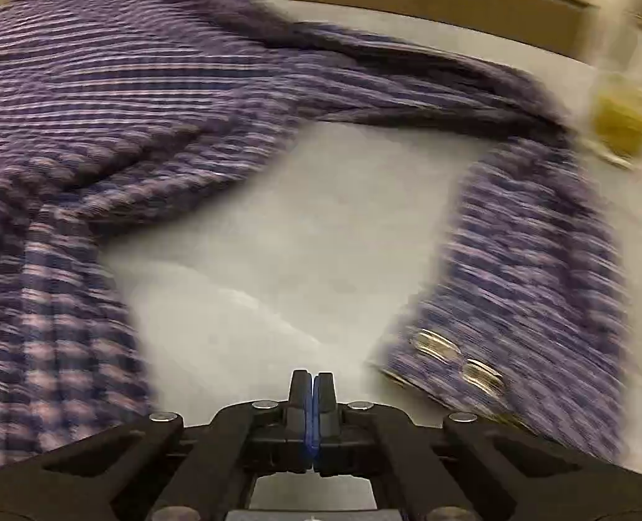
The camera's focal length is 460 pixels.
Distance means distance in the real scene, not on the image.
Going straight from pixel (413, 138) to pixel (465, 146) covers 41 millimeters.
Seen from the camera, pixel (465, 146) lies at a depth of 332 millimeters.
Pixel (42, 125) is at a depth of 280 millimeters.
